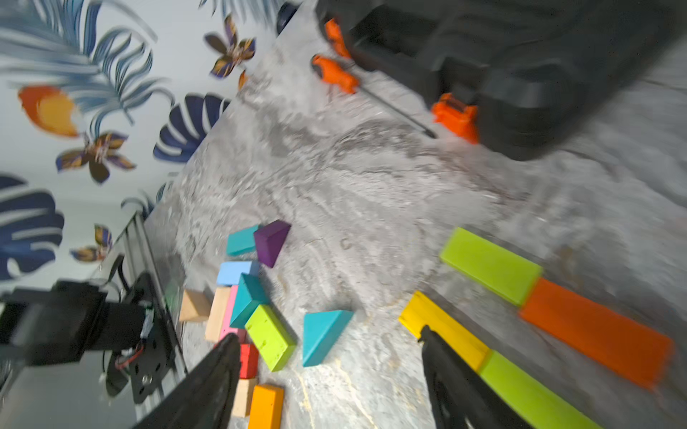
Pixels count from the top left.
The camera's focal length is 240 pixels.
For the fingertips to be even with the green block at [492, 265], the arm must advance 0.08 metres.
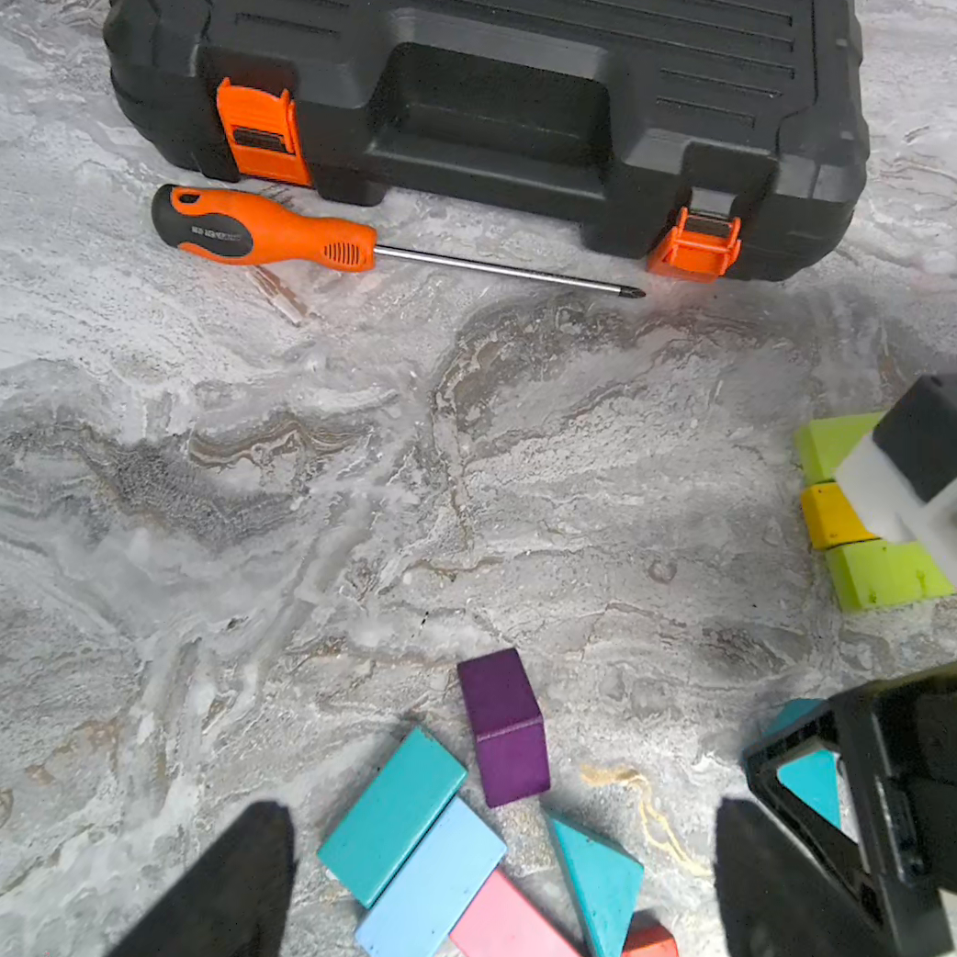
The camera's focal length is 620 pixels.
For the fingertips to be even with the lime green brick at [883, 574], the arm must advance 0.19 metres.
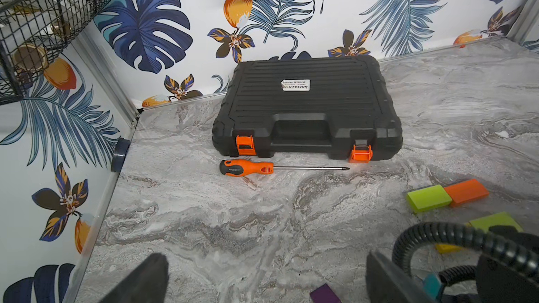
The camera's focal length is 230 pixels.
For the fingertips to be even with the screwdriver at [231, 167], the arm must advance 0.33 metres.
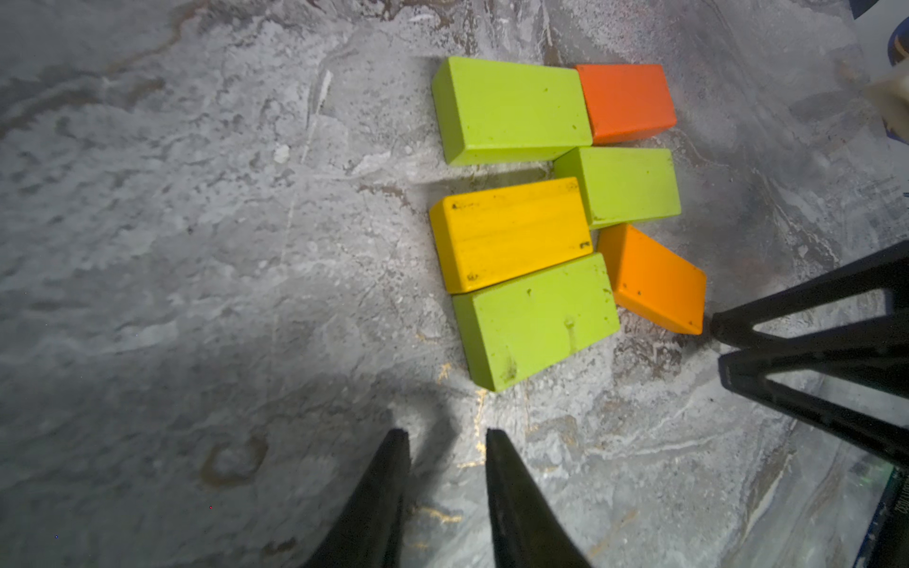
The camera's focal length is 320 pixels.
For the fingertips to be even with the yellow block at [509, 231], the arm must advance 0.03 metres.
